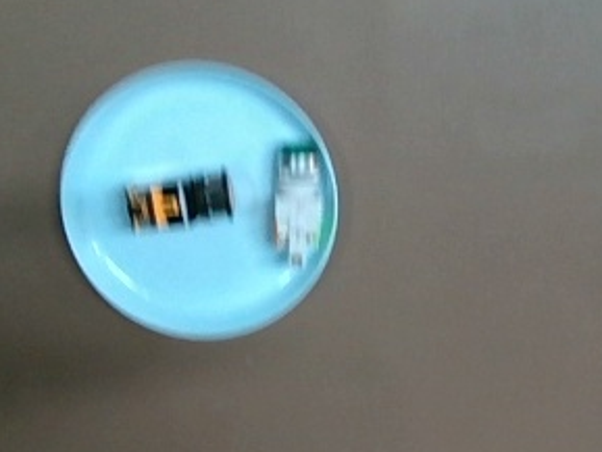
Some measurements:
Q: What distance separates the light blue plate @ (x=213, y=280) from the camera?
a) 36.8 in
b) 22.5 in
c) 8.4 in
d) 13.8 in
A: b
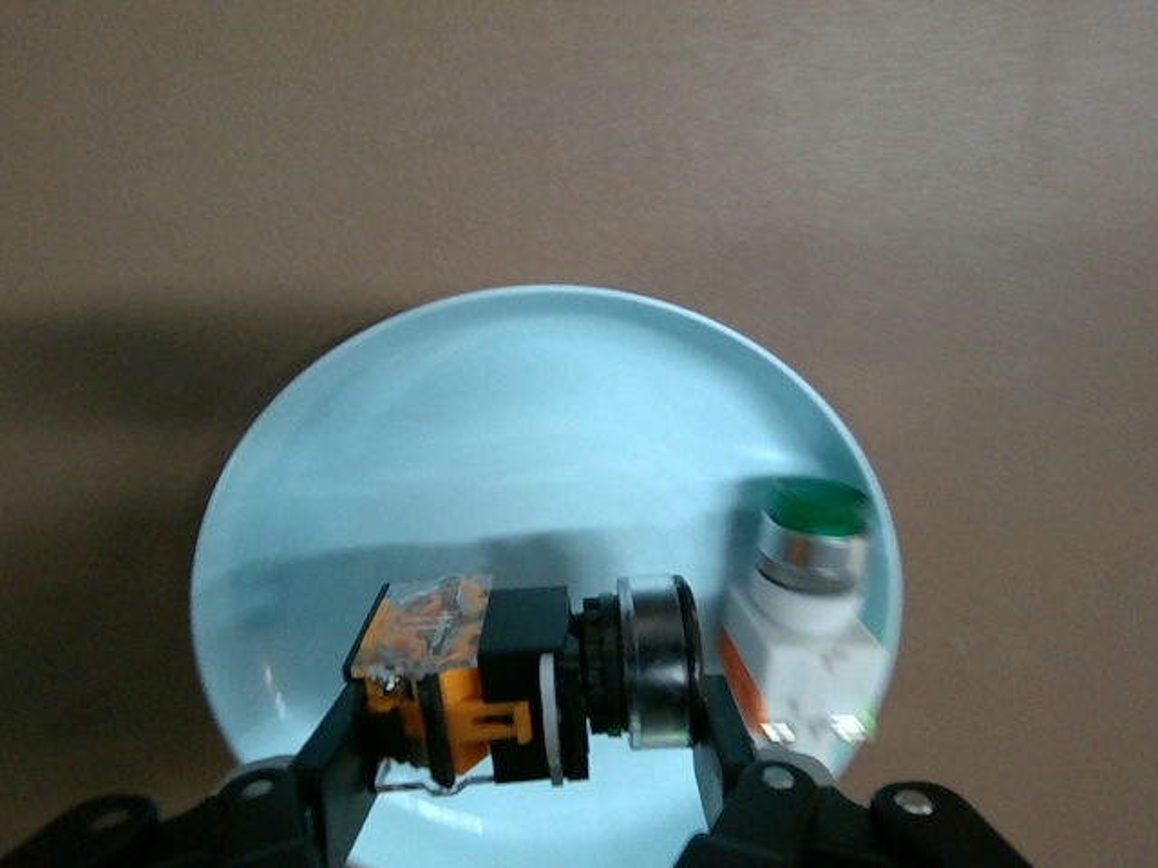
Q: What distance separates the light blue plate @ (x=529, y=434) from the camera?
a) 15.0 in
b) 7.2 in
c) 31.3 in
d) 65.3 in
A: b
